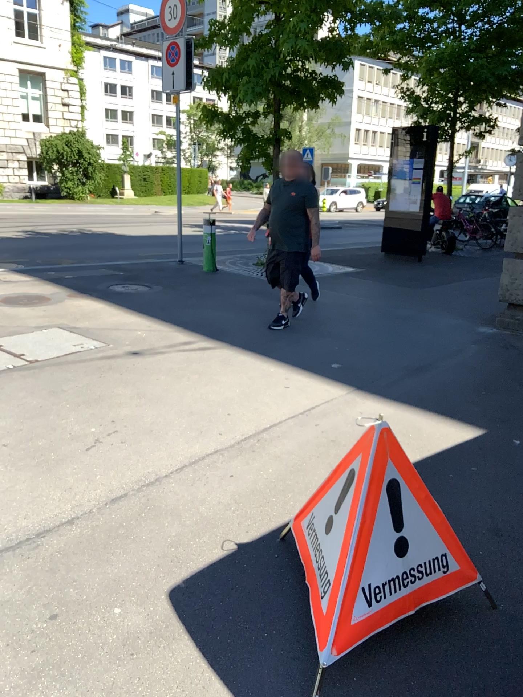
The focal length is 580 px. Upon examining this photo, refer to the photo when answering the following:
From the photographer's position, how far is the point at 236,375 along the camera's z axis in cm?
419

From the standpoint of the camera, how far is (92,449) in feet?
9.76

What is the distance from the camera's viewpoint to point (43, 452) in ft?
9.63

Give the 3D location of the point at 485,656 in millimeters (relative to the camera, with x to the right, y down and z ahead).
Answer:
(685, 955, 1799)

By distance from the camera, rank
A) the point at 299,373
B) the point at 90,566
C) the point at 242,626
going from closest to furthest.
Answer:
the point at 242,626
the point at 90,566
the point at 299,373

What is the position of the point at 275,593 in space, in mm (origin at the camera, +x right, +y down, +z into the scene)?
(44, 861, 2033)

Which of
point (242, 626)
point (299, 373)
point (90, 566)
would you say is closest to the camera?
point (242, 626)

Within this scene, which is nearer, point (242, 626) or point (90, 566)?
point (242, 626)

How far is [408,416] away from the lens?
366 centimetres

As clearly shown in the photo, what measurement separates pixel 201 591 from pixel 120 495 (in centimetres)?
71

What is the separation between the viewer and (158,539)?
2.30m

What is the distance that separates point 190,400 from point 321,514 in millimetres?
1923

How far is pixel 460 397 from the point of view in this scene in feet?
13.3

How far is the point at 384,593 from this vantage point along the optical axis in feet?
5.76

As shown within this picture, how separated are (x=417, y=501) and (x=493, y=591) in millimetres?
599

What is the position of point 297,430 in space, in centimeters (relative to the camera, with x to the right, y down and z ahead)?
(20, 48, 336)

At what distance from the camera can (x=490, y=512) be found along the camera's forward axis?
8.65 ft

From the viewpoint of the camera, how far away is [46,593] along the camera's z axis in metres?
1.98

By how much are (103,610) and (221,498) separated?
784 millimetres

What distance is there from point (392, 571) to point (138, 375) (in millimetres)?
2676

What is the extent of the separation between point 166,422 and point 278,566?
1.39 meters
